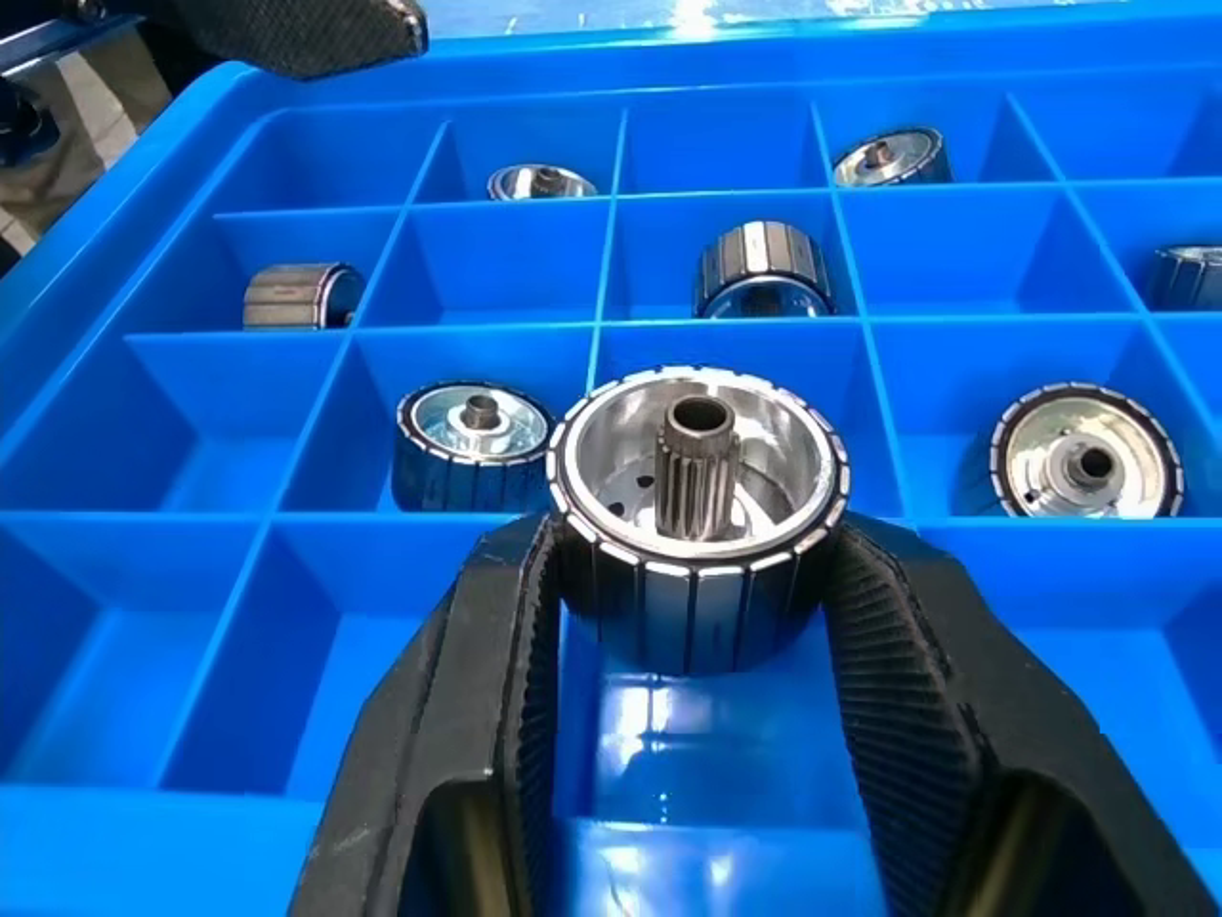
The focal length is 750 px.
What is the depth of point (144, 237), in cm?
17.5
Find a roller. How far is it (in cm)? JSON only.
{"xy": [697, 512], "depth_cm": 8.9}
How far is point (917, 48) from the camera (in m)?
0.197
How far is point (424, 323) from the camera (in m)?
0.195
